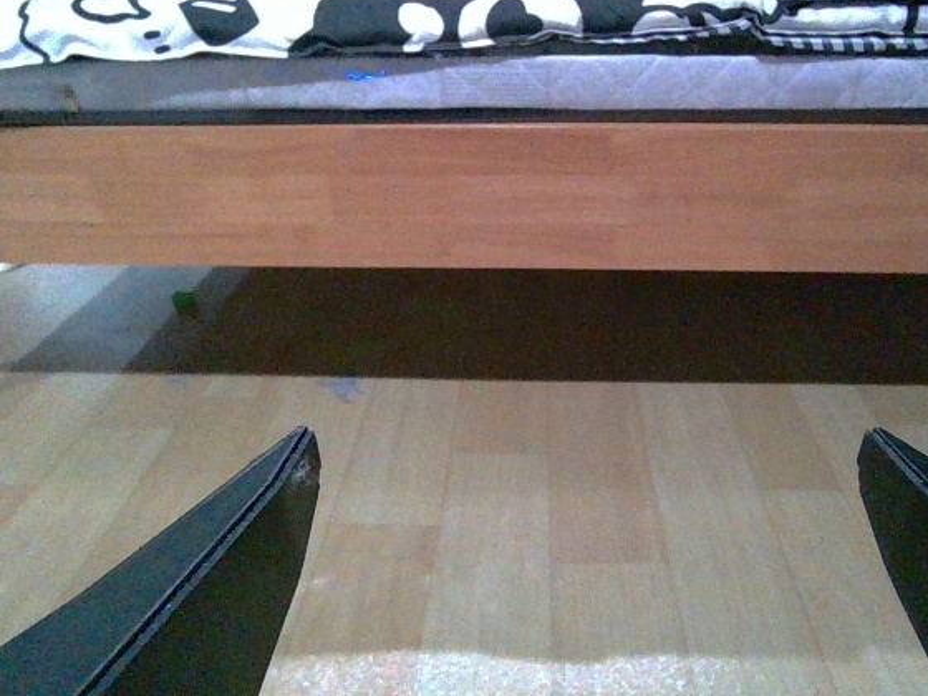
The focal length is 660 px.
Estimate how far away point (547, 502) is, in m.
0.778
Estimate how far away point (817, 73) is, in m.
0.671
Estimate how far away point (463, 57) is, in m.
0.668
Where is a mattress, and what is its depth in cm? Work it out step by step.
Pixel: (418, 82)
Opposite edges: (529, 56), (530, 107)
Size in pixels = √((530 − 529)² + (107 − 56)²) = 51 px
Physical size ≈ 5.0 cm
Depth = focal length × physical size / size in pixels = 660 × 5.0 / 51 = 64.7 cm
